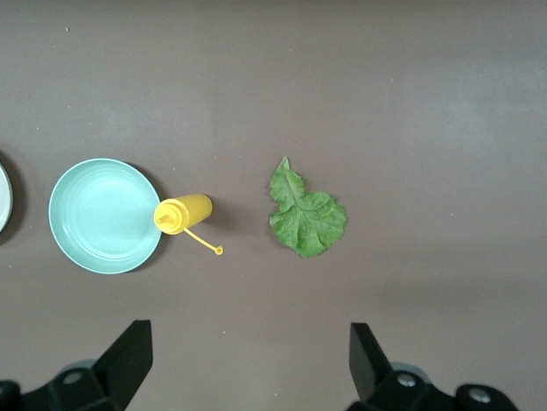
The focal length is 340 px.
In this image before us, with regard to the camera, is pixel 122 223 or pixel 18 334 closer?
pixel 122 223

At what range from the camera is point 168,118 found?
0.574 metres

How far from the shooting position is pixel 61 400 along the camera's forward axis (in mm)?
96

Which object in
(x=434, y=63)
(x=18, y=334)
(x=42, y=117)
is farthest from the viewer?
(x=18, y=334)

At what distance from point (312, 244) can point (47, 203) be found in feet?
1.561

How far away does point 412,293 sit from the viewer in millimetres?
583

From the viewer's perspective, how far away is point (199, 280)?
602 mm

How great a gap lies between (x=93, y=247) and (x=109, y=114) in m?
0.234

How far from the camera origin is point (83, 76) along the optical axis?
1.883 ft

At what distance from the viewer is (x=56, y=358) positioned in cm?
63.4

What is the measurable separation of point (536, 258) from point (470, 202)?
0.150m

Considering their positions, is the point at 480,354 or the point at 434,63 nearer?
the point at 434,63

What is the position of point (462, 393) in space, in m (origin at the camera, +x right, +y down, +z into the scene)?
(0.055, 0.054, 0.096)

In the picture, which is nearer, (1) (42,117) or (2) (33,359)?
(1) (42,117)

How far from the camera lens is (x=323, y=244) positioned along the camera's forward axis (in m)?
0.577

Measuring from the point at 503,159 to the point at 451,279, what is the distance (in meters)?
0.216

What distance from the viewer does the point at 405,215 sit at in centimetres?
56.9

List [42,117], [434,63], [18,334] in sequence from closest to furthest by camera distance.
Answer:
[434,63]
[42,117]
[18,334]

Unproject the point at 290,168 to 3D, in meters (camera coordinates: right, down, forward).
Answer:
(0.028, -0.062, 0.571)

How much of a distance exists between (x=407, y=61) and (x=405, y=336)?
0.467m

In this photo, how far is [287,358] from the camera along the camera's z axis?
60.9cm

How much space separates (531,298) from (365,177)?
35.5 cm

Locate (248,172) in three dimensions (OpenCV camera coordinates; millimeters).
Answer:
(-42, -56, 577)
